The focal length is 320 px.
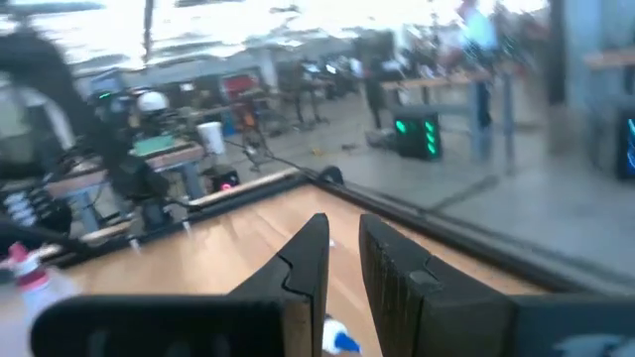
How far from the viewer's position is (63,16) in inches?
132.13

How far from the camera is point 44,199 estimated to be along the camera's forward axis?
68.11 inches

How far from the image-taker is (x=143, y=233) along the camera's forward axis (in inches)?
26.74

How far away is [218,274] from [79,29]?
417.6cm

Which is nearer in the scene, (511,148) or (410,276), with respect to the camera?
(410,276)

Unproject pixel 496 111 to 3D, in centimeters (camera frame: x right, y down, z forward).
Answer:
(194.2, -72.5, 345.4)

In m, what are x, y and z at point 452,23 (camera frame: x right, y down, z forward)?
(1.475, -1.678, 3.457)

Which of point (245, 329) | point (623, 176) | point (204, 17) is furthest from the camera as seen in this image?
point (204, 17)

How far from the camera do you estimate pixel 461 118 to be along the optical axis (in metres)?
3.334

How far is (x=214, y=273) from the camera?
1.644 ft

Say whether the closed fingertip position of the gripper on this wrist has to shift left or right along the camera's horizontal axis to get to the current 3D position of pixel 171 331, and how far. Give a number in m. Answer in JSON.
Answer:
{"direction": "left", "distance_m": 0.027}

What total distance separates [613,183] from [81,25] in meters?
5.010

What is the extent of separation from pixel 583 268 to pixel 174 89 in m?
4.220

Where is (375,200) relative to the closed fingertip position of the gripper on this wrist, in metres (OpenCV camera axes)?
(0.101, 0.023, 0.500)

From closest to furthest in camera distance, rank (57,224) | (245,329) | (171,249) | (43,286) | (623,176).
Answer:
(245,329) → (43,286) → (171,249) → (57,224) → (623,176)

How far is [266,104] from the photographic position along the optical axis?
14.498 ft

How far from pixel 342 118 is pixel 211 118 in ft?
5.732

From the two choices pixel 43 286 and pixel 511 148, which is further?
pixel 511 148

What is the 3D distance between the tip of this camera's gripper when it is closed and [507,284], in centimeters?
32.7

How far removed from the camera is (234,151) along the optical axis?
4.275 metres

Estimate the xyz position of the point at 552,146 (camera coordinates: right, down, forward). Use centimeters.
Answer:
(226.9, -31.4, 307.7)

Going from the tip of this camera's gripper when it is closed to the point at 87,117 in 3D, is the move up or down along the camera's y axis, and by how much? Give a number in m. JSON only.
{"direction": "up", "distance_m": 0.126}

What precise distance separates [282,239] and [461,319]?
53.3 cm

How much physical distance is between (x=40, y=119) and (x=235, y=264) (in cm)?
237.7

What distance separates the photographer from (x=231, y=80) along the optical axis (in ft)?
13.808

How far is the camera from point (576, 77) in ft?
10.426

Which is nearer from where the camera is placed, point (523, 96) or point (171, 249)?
point (171, 249)
